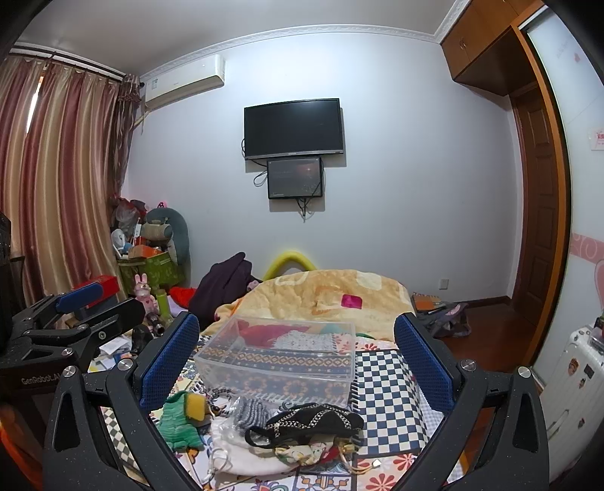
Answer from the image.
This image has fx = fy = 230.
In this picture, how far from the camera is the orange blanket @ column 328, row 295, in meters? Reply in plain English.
Looking through the camera, the orange blanket @ column 328, row 295 is about 0.93 metres away.

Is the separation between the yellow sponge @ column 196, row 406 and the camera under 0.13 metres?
No

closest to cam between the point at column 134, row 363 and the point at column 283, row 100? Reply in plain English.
Comparing how far the point at column 134, row 363 and the point at column 283, row 100 are from the camera, the nearer is the point at column 134, row 363.

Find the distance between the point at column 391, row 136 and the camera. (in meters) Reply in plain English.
The distance from the camera to the point at column 391, row 136 is 1.50 metres.

